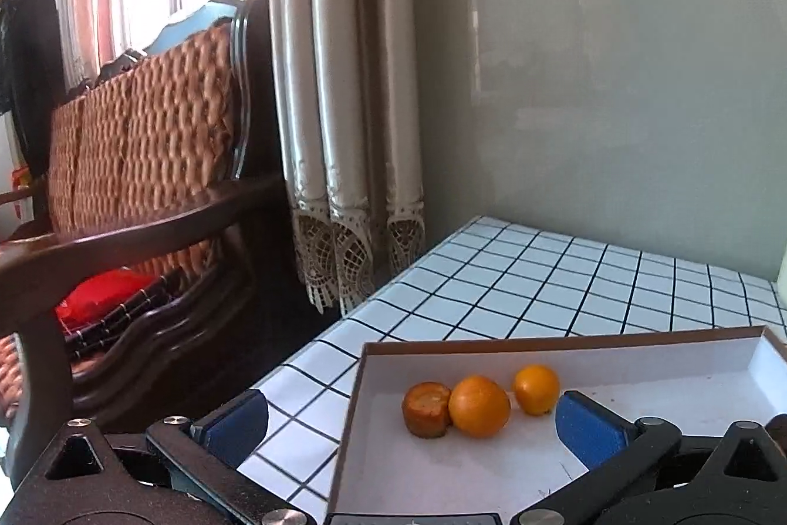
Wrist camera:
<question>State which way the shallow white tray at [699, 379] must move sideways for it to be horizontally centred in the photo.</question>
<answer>Left</answer>
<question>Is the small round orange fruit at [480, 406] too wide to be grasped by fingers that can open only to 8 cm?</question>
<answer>No</answer>
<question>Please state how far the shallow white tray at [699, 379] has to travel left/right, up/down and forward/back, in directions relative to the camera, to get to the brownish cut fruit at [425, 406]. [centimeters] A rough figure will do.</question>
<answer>22 cm to the left / 0 cm down / 2 cm back</answer>
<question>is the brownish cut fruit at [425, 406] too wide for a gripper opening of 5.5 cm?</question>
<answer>No</answer>
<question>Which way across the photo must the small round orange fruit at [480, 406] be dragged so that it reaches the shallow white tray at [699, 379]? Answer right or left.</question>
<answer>Right</answer>
